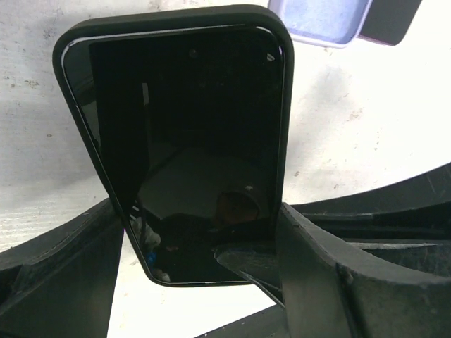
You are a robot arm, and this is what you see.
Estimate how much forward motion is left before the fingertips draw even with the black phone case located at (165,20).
The black phone case located at (165,20): 6 mm.
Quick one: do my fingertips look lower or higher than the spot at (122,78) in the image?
In the image, the fingertips appear lower than the spot at (122,78).
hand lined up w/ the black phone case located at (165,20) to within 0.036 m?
No.
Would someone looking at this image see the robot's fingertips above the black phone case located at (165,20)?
No.
